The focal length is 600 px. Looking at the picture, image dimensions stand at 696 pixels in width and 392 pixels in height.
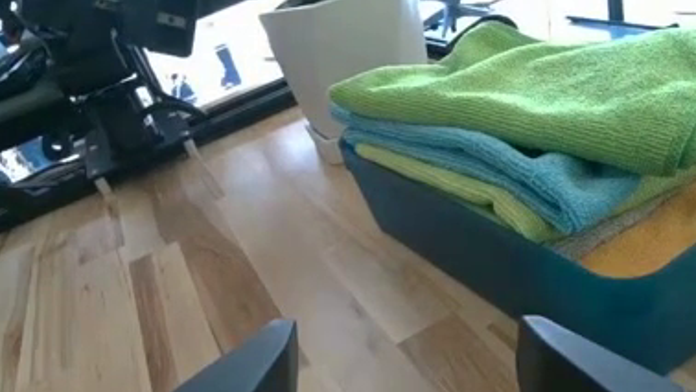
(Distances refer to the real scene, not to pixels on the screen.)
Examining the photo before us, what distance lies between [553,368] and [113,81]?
0.665 m

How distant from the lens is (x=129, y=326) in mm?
415

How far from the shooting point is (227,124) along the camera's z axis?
2.466 feet

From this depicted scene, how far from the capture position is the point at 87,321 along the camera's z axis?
43.9cm

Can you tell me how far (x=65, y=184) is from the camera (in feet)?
2.236

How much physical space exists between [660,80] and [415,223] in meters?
0.153

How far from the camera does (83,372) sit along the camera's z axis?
14.98 inches

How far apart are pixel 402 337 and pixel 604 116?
0.154 m

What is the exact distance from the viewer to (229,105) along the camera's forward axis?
0.786 meters

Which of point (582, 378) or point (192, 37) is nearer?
point (582, 378)

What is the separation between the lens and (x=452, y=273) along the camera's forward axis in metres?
0.359

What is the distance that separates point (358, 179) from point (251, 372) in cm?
34.4

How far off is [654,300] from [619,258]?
2.40 inches

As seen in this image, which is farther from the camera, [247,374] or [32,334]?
[32,334]

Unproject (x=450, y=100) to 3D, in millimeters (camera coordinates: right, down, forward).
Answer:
(54, -50, 317)

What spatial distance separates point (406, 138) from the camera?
336mm

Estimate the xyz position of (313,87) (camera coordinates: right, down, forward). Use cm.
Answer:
(-3.1, -9.9, 55.6)

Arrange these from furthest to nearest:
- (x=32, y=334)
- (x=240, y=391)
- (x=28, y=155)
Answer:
(x=28, y=155) > (x=32, y=334) > (x=240, y=391)

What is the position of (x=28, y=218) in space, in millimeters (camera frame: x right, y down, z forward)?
(-362, 26, 672)

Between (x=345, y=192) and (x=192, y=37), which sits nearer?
(x=345, y=192)

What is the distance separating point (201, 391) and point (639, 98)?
26.4 cm

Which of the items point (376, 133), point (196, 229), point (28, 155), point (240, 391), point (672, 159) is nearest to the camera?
point (240, 391)

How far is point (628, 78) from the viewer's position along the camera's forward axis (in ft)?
0.990
